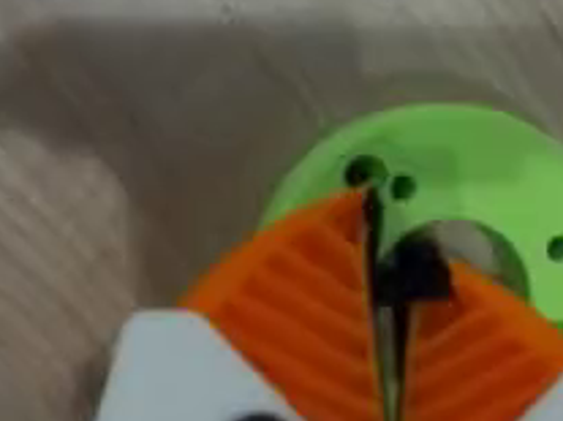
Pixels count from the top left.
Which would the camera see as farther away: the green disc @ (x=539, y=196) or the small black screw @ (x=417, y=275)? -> green disc
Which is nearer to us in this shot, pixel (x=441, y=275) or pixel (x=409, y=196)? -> pixel (x=441, y=275)
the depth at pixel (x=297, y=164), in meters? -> 0.227
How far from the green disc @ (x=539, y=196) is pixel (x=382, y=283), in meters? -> 0.060
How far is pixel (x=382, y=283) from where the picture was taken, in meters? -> 0.178
